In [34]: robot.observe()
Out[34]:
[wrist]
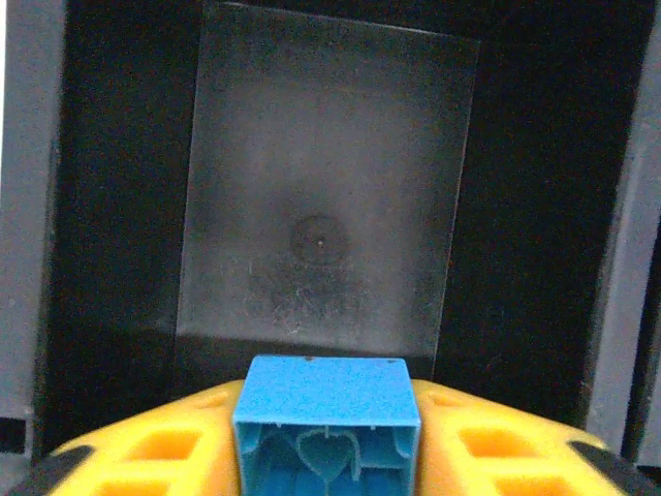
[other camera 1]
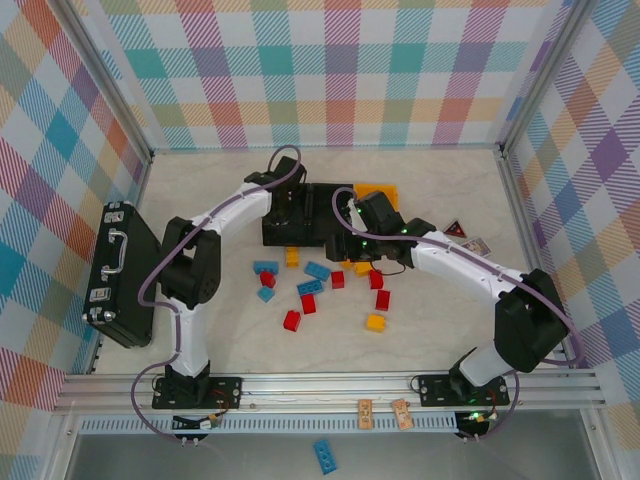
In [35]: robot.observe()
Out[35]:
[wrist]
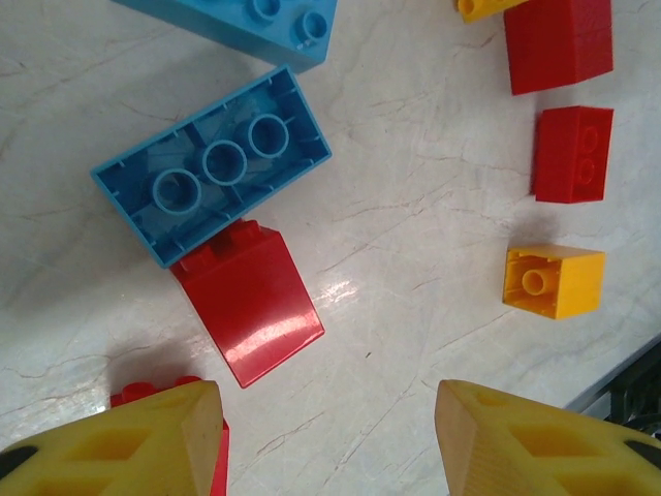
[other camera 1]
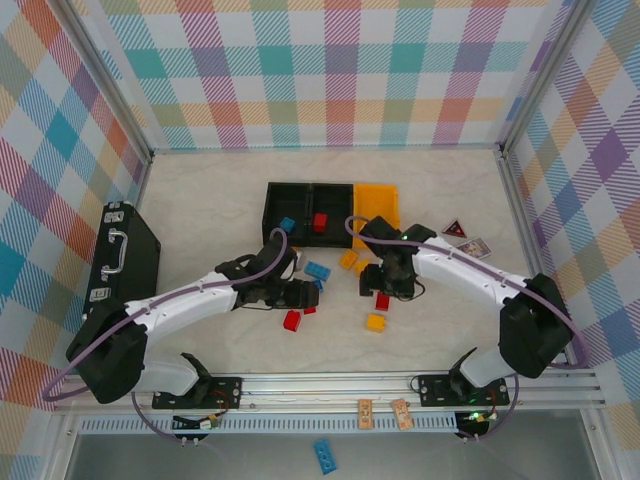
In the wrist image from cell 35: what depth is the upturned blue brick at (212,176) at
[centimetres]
12.1
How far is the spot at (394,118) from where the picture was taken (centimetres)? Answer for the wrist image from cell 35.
17.1
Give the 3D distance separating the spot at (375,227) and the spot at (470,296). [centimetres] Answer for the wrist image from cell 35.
7.4
